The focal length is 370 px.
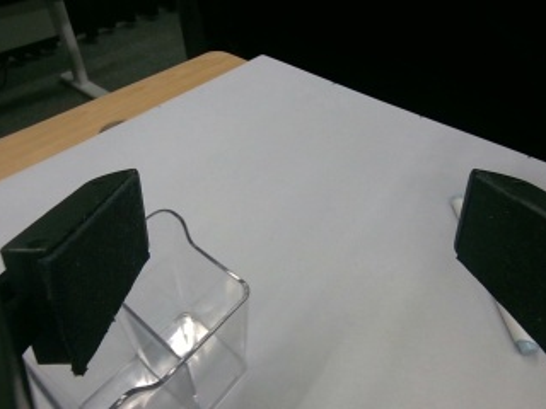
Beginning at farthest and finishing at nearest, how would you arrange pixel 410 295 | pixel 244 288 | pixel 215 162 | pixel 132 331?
1. pixel 215 162
2. pixel 410 295
3. pixel 132 331
4. pixel 244 288

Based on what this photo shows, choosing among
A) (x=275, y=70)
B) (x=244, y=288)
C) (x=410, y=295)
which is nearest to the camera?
(x=244, y=288)

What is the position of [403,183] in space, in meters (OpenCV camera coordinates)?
(0.129, -0.021, 0.366)

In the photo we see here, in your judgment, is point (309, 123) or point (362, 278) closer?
point (362, 278)

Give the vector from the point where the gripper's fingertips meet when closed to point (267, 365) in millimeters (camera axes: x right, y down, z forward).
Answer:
(-9, 107, 128)

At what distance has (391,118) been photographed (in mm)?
446

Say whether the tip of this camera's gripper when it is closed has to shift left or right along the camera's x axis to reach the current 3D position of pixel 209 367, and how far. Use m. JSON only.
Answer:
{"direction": "left", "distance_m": 0.035}

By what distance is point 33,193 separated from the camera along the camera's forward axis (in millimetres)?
332

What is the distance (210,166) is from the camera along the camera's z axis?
1.220 ft

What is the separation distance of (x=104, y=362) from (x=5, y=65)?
7.322 ft

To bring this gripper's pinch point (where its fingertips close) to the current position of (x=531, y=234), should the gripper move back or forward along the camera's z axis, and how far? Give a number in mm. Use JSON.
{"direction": "back", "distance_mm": 33}

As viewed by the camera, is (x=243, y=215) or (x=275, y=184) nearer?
(x=243, y=215)

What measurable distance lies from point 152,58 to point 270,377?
212.3 centimetres

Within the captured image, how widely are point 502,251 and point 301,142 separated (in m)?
0.335

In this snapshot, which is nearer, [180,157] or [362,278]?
[362,278]

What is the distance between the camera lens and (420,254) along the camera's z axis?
0.304 metres

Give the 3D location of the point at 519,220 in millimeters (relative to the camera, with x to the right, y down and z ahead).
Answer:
(52, 3, 77)

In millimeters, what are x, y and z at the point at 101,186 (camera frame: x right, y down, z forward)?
(-39, -4, 85)

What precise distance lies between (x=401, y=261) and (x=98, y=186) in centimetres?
26.3

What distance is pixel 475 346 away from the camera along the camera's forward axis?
9.82 inches

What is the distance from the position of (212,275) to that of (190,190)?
0.557ft

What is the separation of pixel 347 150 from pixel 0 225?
1.075ft

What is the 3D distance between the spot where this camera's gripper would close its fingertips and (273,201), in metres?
0.233

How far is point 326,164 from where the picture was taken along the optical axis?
382mm

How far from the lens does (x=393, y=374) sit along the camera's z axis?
0.234m

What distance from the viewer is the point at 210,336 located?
0.157 m

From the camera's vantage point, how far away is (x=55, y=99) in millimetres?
1695
